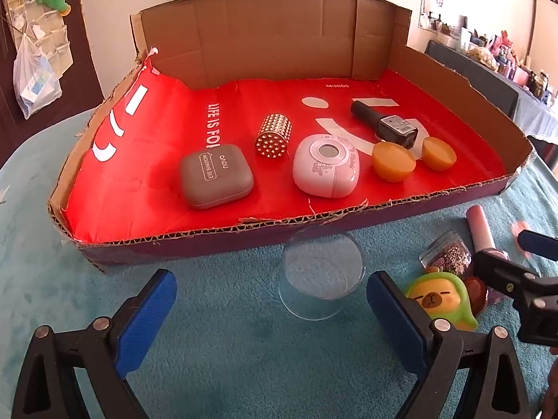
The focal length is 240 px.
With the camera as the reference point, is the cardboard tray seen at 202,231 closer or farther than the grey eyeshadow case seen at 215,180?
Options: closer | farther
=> closer
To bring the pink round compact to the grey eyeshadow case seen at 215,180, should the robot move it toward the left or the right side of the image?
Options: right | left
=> left
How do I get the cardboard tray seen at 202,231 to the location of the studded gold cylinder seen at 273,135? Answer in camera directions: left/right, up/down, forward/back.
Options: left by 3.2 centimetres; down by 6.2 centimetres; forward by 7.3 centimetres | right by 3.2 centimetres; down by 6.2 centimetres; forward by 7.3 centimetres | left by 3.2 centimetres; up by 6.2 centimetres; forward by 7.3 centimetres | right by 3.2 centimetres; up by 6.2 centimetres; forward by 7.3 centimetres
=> right by 3.2 centimetres; up by 6.2 centimetres; forward by 7.3 centimetres
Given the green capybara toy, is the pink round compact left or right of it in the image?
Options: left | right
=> left
